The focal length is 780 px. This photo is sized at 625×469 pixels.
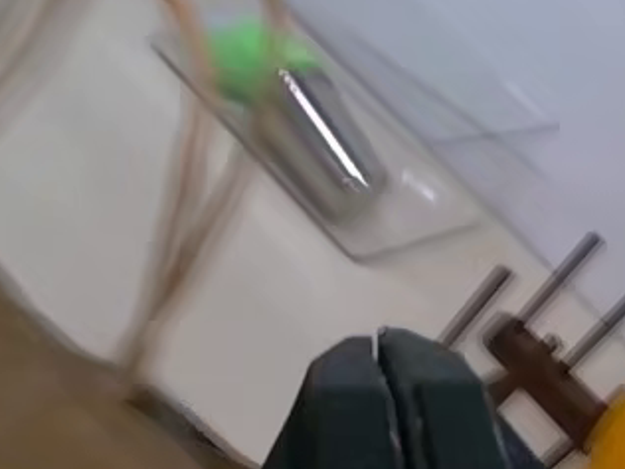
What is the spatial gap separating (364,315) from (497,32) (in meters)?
0.27

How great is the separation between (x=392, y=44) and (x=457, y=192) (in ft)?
0.45

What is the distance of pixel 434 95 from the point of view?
630 mm

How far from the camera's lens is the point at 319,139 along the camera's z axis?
49.0cm

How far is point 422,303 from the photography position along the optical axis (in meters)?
0.48

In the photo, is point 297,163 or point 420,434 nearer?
point 420,434

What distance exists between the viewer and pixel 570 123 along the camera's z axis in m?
0.57

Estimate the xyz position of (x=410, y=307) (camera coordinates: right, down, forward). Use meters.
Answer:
(0.059, 0.044, 0.470)

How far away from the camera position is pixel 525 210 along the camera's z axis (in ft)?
1.94

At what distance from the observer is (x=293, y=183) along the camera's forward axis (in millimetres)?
494

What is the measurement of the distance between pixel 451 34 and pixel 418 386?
0.58m

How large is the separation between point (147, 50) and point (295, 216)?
0.533ft

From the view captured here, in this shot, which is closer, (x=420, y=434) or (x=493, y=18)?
(x=420, y=434)

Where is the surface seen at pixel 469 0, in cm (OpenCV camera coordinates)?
(11.9, -17.6, 60.5)

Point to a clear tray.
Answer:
[366, 131]

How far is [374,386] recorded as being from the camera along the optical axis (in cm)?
7.6

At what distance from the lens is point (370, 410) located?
72 mm
